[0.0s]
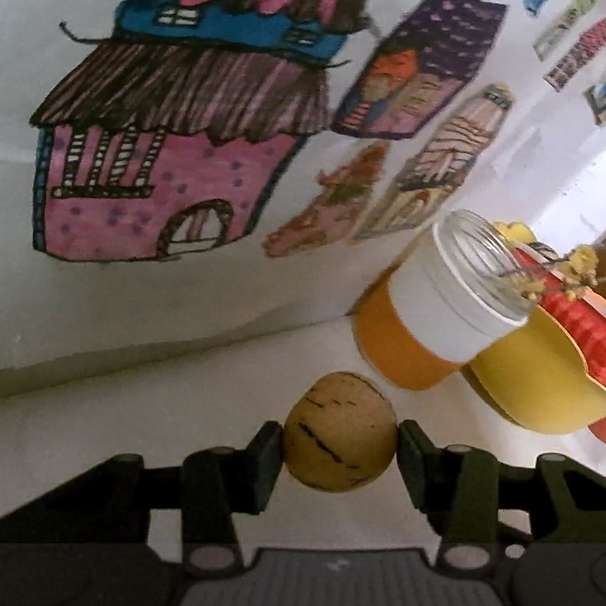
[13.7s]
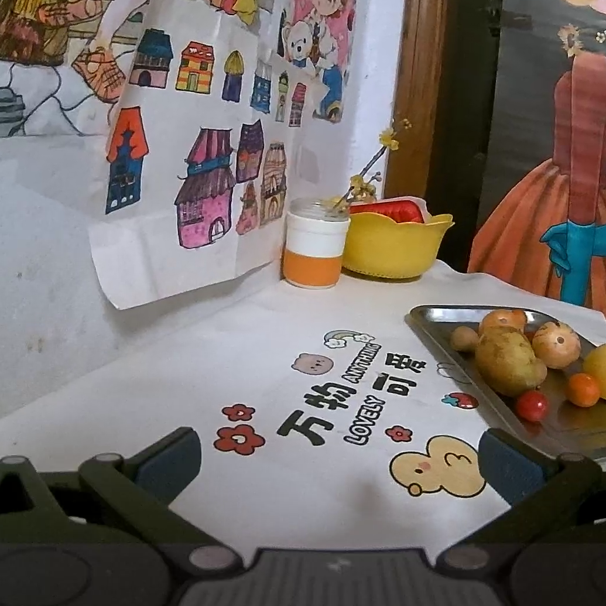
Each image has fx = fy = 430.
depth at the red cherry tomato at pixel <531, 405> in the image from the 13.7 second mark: 12.3 inches.
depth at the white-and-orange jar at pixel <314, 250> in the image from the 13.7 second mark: 21.7 inches.
